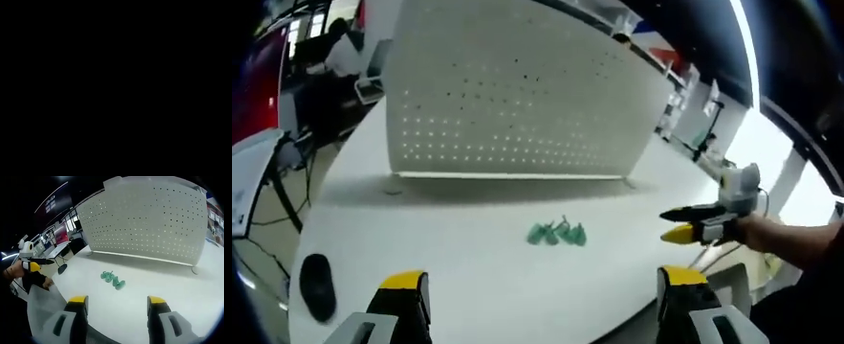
1. The board at <147, 221> is how far from the camera? Use a full sentence.
Judging by eye, the board at <147, 221> is 24.8 centimeters from the camera.
2. In this picture, how far from the camera is the spot at <82, 268>? Use a full sentence.
The depth of the spot at <82, 268> is 41.7 centimeters.
3. How much farther off is the spot at <73, 217> than the spot at <179, 277>? Use a full sentence.
With the spot at <179, 277> set to zero depth, the spot at <73, 217> sits at 401.5 centimeters.
4. Could you estimate how far the spot at <126, 214> is from the camera? Use a full sentence.
The camera is separated from the spot at <126, 214> by 27.0 centimeters.
5. Which would the camera see as farther away: the spot at <131, 199> or the spot at <128, 324>? Use a full sentence.
Of the spot at <131, 199> and the spot at <128, 324>, the more remote from the camera is the spot at <131, 199>.
6. distance from camera to the spot at <163, 220>? Use a full sentence.
The depth at the spot at <163, 220> is 21.0 centimeters.
7. In three-dimensional space, how far apart are the board at <147, 221> and the spot at <82, 268>? Use a full sentence.
The vector from the board at <147, 221> to the spot at <82, 268> has a length of 42.1 centimeters.
8. If you stretched a string from the spot at <163, 220> straight to the spot at <73, 217>, how long would it be? Use a full sentence.
The real-world distance between the spot at <163, 220> and the spot at <73, 217> is approximately 625.6 centimeters.
